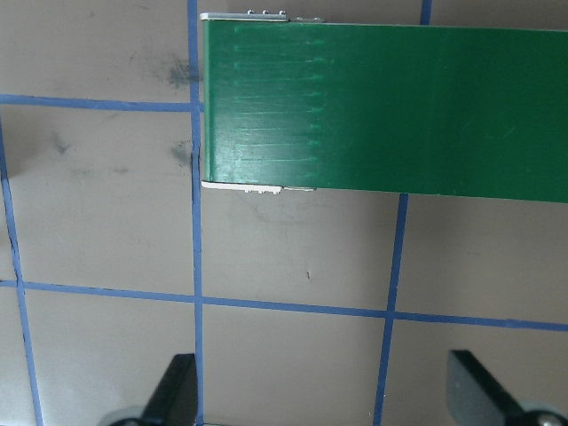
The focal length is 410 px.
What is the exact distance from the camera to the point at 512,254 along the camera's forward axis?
1.554 feet

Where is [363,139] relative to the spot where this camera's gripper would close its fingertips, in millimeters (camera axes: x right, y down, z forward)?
(60, -127, 230)

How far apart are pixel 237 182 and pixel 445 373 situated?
361 millimetres

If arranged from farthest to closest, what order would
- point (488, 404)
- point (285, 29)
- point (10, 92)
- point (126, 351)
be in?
point (126, 351) → point (10, 92) → point (285, 29) → point (488, 404)

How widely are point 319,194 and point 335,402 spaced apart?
0.930ft

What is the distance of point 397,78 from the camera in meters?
0.38

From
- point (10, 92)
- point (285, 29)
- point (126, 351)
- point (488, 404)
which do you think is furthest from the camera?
point (126, 351)

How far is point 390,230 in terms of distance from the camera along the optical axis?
0.48 m

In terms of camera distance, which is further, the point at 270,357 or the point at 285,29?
the point at 270,357

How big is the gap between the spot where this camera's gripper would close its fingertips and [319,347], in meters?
0.39

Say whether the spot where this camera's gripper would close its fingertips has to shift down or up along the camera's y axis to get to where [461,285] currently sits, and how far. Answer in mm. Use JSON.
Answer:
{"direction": "down", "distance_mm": 29}

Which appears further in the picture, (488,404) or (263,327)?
(263,327)

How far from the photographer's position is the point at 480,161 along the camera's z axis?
388mm

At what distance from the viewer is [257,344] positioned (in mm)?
534

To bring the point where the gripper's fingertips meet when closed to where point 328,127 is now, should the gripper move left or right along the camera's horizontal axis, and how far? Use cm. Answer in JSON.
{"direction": "right", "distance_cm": 2.7}

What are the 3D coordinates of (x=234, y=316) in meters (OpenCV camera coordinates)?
(-0.068, 0.134, 0.526)

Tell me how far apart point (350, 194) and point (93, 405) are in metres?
0.47

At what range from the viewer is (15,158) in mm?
498

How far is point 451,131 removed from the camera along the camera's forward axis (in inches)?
15.11

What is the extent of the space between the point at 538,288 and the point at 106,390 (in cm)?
58.0

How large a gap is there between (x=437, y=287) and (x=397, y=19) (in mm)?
305

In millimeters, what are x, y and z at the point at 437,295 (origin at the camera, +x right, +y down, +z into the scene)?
(180, 100, 495)

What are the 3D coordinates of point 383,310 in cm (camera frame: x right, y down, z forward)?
(11.8, 12.1, 50.6)

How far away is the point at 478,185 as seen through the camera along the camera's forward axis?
0.39 meters

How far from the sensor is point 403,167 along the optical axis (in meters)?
0.39

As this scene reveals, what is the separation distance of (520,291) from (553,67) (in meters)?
0.26

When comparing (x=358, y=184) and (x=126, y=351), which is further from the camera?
(x=126, y=351)
